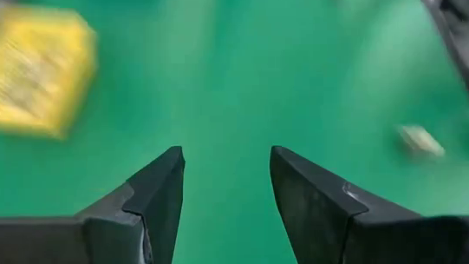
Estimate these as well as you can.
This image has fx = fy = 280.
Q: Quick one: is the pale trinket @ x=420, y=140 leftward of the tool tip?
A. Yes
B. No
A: B
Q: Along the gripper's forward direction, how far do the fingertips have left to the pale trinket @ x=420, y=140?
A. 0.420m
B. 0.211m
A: B
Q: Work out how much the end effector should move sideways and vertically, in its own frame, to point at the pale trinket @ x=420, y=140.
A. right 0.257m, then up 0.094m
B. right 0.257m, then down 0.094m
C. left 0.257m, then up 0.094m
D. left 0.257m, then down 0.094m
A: B
